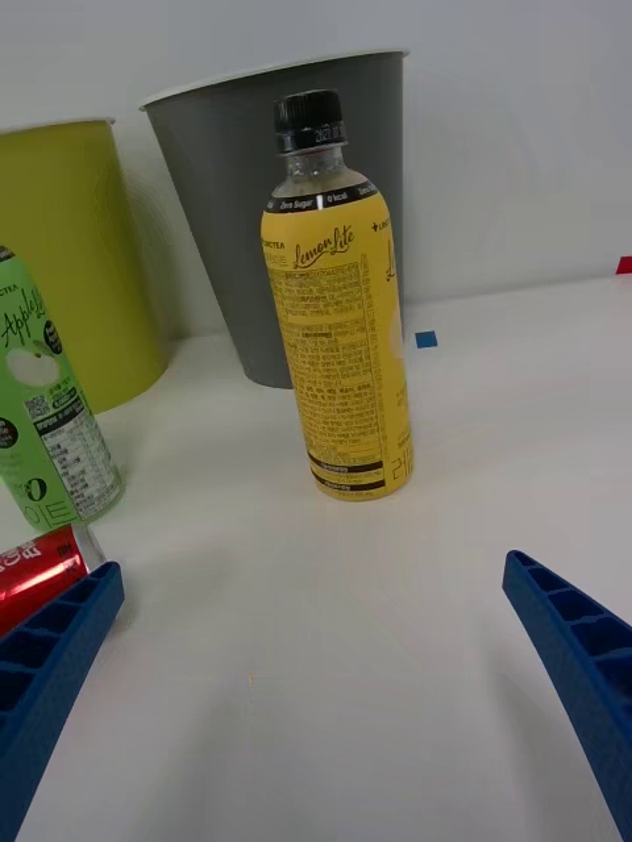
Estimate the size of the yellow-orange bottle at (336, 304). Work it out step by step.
Actual span ~ 20.2 cm
Endpoints: (304, 93), (367, 499)
Span in pixels = sqrt((367 - 304)**2 + (499 - 93)**2) = 411 px
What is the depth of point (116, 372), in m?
0.460
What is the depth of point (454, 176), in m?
0.500
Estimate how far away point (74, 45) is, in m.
0.446
